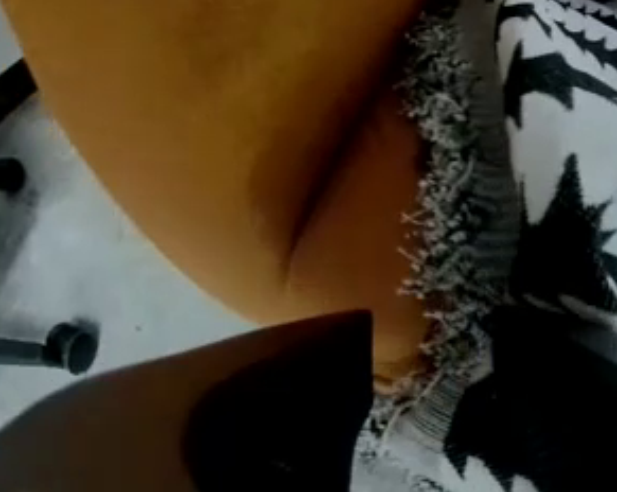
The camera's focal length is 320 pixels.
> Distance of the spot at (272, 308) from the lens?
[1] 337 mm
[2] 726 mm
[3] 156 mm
[3] 156 mm
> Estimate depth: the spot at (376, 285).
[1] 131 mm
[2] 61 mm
[1] 131 mm
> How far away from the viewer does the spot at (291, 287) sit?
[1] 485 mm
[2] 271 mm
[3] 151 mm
[3] 151 mm
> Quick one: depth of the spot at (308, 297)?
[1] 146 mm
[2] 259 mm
[1] 146 mm
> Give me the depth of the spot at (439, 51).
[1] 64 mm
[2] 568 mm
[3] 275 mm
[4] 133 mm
[4] 133 mm
